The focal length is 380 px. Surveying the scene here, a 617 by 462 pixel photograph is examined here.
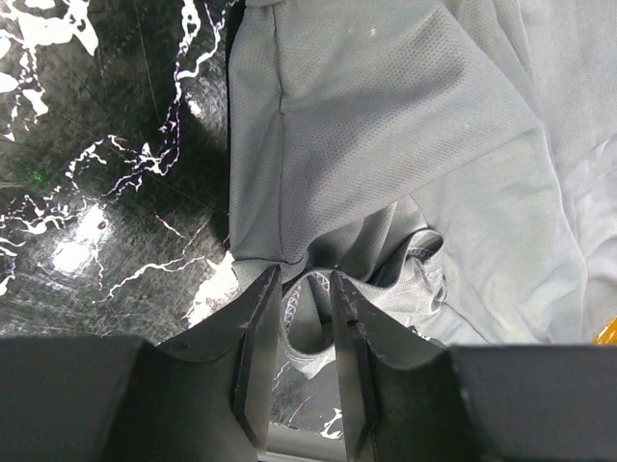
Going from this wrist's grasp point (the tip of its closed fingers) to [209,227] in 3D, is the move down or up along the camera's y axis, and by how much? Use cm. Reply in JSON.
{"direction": "up", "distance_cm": 2.2}

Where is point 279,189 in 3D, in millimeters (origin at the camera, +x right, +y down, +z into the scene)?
(-12, -17, 144)

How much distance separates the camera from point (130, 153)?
0.451 ft

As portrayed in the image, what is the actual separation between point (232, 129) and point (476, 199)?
0.15 metres

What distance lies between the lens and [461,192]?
213mm

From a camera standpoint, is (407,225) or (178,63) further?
(407,225)

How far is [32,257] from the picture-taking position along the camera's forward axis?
137mm

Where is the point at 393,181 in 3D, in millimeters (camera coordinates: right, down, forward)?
(33, -21, 150)

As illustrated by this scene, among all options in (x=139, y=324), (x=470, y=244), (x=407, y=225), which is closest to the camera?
(x=139, y=324)

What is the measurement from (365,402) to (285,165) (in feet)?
0.32

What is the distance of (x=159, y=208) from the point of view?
0.496 ft

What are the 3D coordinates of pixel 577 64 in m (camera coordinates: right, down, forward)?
(0.164, -0.104, 0.228)

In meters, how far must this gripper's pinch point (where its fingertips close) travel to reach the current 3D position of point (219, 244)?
0.05

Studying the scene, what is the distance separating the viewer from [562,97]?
234 mm

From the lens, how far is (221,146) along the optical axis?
0.15 metres

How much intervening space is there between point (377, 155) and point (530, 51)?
134 mm

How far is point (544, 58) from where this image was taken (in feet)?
0.70

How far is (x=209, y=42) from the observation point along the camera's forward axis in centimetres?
13.3

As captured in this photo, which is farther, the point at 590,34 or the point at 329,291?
the point at 590,34

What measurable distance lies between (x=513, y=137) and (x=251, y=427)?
0.16 m

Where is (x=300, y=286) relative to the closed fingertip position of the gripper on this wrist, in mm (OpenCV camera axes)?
(-2, 4, 19)

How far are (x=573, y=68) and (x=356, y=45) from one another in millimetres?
172

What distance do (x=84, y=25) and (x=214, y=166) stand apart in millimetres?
62

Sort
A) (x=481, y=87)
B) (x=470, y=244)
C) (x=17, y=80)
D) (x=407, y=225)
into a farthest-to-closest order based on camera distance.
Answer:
(x=470, y=244), (x=407, y=225), (x=481, y=87), (x=17, y=80)

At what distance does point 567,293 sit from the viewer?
0.30 metres

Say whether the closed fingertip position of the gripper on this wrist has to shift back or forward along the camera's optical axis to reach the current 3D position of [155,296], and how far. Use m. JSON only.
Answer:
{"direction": "forward", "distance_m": 0.018}
